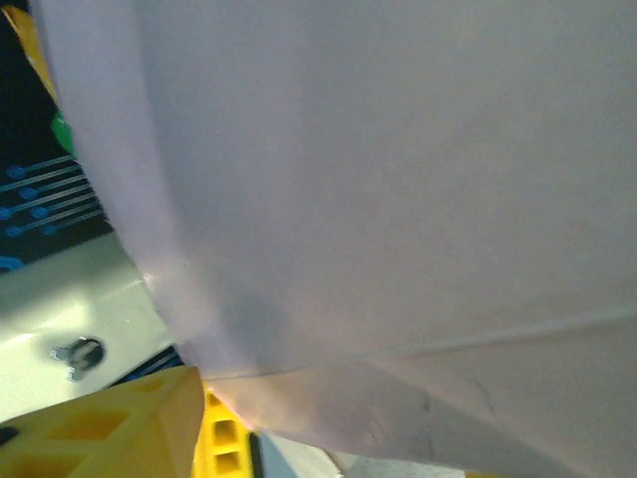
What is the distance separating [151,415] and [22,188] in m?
0.599

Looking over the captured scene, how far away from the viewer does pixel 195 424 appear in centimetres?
8.5

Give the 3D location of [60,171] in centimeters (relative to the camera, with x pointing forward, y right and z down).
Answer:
(54.2, -36.5, -10.0)

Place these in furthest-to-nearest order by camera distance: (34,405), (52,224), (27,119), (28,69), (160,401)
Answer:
(52,224), (27,119), (28,69), (34,405), (160,401)

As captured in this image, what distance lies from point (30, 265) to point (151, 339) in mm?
147

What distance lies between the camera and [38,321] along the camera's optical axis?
34.5 cm

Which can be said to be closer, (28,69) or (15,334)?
(15,334)

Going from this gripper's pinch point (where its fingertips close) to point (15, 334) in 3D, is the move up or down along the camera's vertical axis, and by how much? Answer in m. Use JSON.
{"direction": "down", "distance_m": 0.044}

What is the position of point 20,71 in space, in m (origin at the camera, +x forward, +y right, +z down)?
(0.441, -0.342, -0.196)

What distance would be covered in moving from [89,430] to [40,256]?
0.665m

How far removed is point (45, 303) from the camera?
0.356 meters

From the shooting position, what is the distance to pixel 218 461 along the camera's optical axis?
0.534ft

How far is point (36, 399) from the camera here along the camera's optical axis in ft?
1.172

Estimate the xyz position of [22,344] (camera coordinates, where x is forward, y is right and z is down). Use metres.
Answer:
(0.336, -0.260, 0.088)

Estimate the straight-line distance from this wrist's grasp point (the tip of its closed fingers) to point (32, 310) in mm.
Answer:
367

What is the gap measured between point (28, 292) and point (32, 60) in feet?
0.675

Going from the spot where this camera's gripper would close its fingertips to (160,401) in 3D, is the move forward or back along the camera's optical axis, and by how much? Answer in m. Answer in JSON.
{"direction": "back", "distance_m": 0.020}

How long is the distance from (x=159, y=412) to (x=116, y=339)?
1.226ft

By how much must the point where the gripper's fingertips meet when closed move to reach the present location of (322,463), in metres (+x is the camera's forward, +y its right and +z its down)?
(0.221, 0.001, 0.144)

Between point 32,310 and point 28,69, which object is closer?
point 32,310

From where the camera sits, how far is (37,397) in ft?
1.172

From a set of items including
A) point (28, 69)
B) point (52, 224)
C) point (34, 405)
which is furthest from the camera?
point (52, 224)

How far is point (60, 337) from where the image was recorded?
35.5 centimetres

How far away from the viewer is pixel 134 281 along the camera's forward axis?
0.393m

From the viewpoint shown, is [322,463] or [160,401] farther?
[322,463]

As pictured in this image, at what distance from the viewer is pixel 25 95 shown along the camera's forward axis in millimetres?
458

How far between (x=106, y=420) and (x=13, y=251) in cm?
64.9
